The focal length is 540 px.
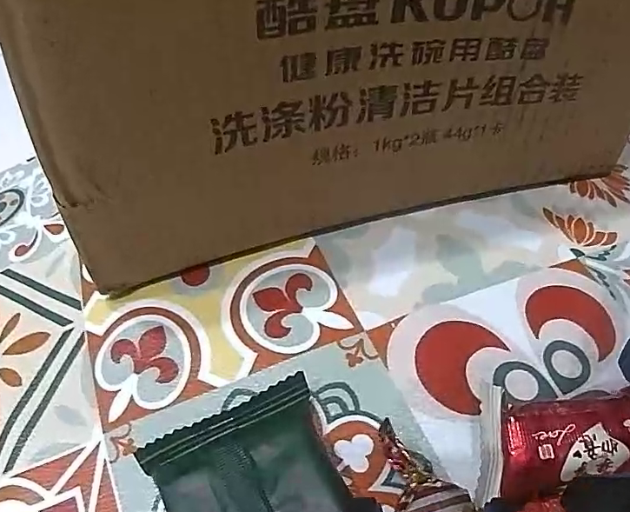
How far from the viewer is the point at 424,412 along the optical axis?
0.492 feet

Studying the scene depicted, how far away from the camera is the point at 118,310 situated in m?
0.186

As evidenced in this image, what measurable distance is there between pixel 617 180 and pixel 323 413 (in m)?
0.184

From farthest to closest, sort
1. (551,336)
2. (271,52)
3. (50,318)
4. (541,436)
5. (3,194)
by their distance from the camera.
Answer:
(3,194)
(50,318)
(551,336)
(271,52)
(541,436)

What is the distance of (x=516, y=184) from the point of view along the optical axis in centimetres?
21.6

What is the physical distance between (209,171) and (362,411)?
87 millimetres

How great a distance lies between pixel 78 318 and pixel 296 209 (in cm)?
9.0

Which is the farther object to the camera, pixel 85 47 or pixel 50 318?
pixel 50 318

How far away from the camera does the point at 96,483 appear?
0.465ft

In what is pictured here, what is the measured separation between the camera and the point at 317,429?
0.145 m

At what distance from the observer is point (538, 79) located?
0.174m

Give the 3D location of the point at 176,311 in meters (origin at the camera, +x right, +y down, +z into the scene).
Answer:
(-0.049, 0.018, 0.184)

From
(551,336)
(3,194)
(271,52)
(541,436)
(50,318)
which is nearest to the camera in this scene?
(541,436)

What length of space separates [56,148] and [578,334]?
0.176 metres

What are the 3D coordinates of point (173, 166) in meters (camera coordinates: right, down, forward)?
(-0.044, -0.028, 0.159)

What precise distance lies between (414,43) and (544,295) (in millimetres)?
99

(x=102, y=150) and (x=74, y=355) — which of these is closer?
(x=102, y=150)

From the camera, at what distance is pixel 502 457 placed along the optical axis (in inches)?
4.85

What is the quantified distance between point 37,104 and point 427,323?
0.139m

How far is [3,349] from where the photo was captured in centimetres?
18.0

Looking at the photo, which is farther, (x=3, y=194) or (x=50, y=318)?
(x=3, y=194)

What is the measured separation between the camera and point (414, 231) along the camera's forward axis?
204mm

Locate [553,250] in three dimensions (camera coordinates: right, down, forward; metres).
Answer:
(0.092, -0.005, 0.195)
